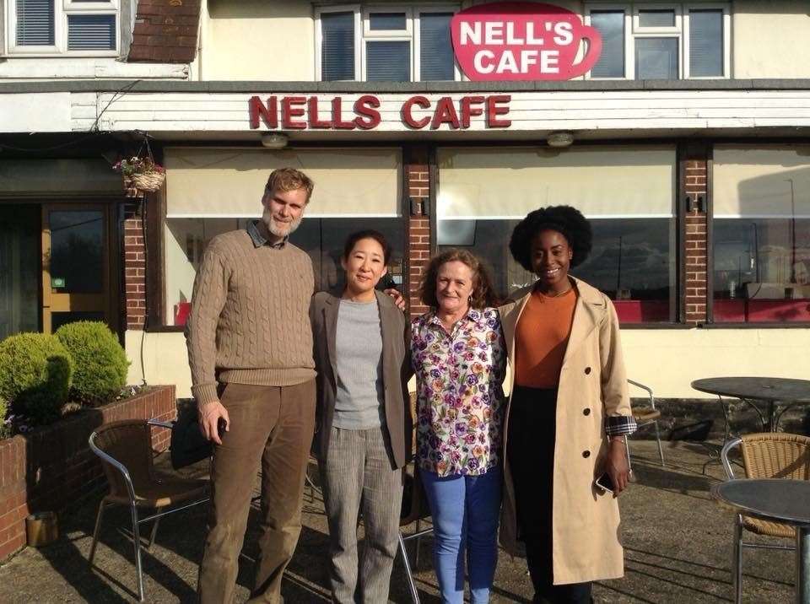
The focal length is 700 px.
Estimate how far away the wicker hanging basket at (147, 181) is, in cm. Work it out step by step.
Edge pixels: (130, 182), (165, 180)
True span ~ 32.4 cm
Span in the image = sqrt((165 - 130)**2 + (182 - 180)**2) = 35 px
Distance = focal length * true span / span in the image = 700 * 32.4 / 35 = 648.0 cm
